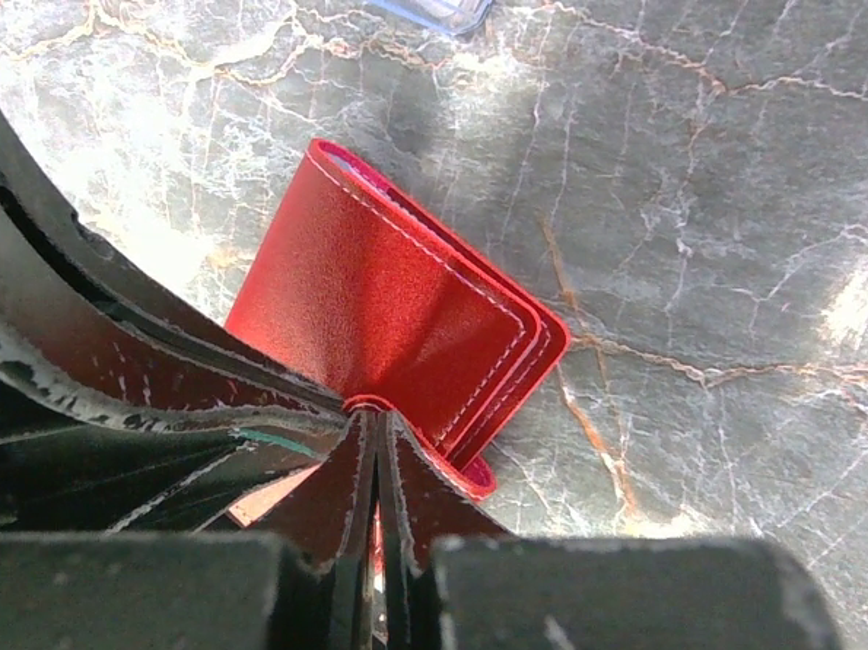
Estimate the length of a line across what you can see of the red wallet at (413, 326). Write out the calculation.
Actual size ≈ 7.8 cm
Opposite edges: (270, 229), (523, 401)
Apparent size = √((523 - 270)² + (401 - 229)²) = 306 px
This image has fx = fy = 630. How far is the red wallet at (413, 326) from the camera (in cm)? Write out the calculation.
Distance from the camera = focal length · actual size / apparent size = 630 · 7.8 / 306 = 16.1 cm
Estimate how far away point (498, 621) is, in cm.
3.1
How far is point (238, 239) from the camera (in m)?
0.188
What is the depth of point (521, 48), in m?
0.135
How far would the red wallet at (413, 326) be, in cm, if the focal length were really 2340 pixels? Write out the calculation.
Distance from the camera = focal length · actual size / apparent size = 2340 · 7.8 / 306 = 59.6 cm
